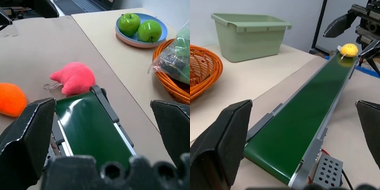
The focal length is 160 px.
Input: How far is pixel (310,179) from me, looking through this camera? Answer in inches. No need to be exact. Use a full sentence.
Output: Relative to the camera, pixel (310,179) sits at a depth of 9 inches.
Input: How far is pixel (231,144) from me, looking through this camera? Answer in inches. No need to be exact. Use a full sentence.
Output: Relative to the camera, pixel (231,144) sits at a depth of 3 inches.
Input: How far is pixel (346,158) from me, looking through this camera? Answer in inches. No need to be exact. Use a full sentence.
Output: Relative to the camera, pixel (346,158) sits at a depth of 12 inches.
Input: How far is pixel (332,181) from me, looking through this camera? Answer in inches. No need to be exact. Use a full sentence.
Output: Relative to the camera, pixel (332,181) sits at a depth of 9 inches.
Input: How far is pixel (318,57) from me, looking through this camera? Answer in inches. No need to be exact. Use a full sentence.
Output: Relative to the camera, pixel (318,57) sits at a depth of 31 inches.
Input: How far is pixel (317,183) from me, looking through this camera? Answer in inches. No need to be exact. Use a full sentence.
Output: Relative to the camera, pixel (317,183) sits at a depth of 9 inches.
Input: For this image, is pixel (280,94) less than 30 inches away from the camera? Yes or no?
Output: Yes
